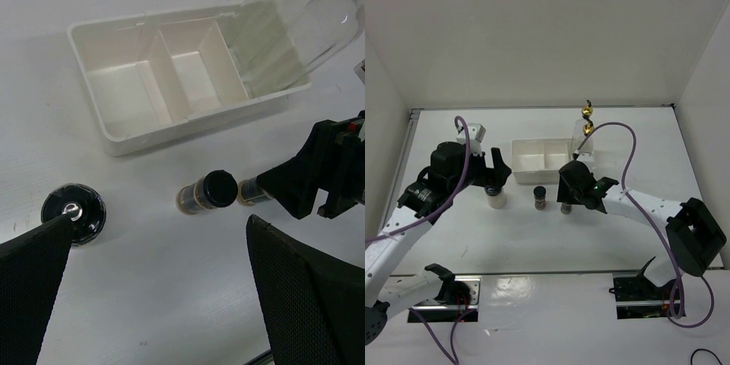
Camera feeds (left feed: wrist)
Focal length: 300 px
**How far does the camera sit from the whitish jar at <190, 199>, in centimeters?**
About 36.7 cm

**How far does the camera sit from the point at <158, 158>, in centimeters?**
About 41.8 cm

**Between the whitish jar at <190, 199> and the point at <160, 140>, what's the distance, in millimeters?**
About 90 mm

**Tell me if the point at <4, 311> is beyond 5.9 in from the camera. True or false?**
False

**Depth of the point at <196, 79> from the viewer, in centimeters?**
About 45.9 cm

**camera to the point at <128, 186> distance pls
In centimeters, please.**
About 39.6 cm

